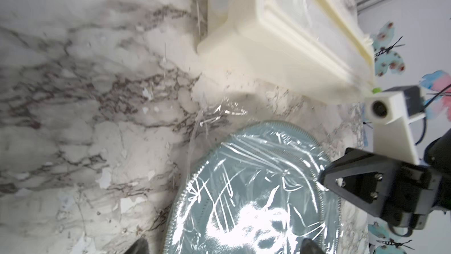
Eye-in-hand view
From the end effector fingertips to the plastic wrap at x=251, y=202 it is 0.105 m.
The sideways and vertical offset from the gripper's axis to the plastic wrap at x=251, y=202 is 0.031 m right and 0.055 m down.
